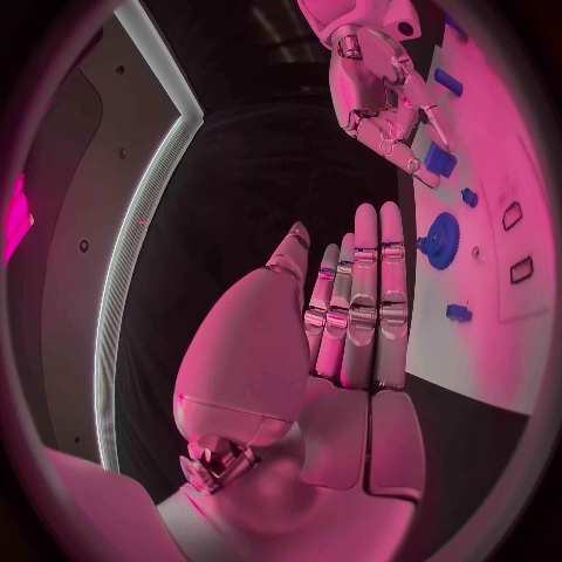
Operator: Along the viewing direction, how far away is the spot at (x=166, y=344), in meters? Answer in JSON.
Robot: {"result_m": 0.665}
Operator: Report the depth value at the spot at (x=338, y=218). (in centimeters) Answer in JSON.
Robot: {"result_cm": 59.0}
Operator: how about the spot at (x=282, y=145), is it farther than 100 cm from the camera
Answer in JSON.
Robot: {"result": false}
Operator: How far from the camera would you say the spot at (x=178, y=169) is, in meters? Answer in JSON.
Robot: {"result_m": 0.882}
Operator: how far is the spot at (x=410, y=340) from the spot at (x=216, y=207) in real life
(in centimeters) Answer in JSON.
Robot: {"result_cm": 84.1}
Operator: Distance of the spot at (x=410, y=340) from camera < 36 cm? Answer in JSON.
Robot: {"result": true}
